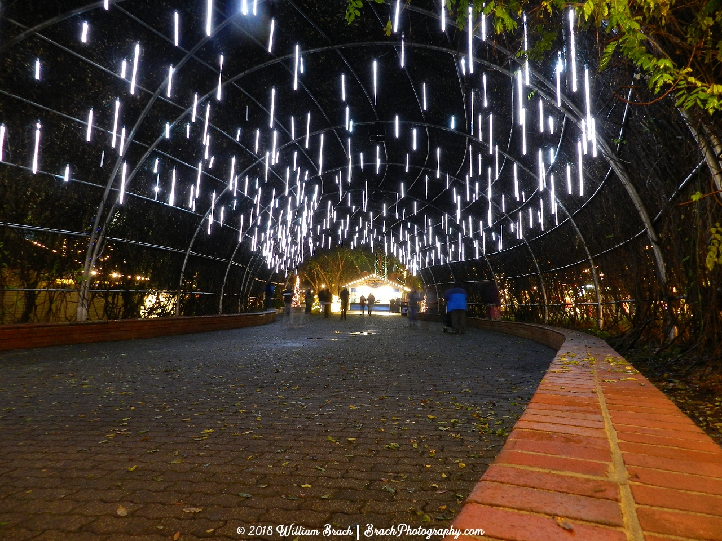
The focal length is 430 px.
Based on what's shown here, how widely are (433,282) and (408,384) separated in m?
25.7

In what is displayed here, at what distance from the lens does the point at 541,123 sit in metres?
10.7

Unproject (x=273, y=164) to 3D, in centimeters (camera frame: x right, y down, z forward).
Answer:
(-337, -409, 1662)

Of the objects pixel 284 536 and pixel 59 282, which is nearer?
pixel 284 536

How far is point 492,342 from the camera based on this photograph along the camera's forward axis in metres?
12.9

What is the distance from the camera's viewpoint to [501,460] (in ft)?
5.57

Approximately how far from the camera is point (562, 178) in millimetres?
11031

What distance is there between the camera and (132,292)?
1263 cm

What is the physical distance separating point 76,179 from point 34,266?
2264 millimetres

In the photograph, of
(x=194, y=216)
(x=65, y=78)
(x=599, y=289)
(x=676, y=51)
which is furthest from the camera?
(x=194, y=216)

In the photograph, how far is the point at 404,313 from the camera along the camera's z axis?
128 feet

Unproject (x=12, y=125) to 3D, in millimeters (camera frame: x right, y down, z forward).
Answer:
(-7075, -2939, 8789)

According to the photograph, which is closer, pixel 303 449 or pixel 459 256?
pixel 303 449

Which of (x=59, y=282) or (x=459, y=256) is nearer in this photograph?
(x=59, y=282)

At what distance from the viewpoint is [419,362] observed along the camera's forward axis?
854 centimetres

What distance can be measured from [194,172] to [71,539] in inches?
518

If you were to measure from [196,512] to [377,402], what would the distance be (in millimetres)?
2961

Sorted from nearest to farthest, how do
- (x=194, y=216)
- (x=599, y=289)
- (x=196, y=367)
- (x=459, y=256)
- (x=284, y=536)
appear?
(x=284, y=536) → (x=196, y=367) → (x=599, y=289) → (x=194, y=216) → (x=459, y=256)

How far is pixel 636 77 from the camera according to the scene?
611 centimetres

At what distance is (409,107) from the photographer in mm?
14914

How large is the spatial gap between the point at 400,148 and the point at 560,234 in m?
8.09

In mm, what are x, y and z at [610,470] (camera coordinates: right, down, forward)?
(945, 759, 1638)

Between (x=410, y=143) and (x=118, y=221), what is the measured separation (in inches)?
439
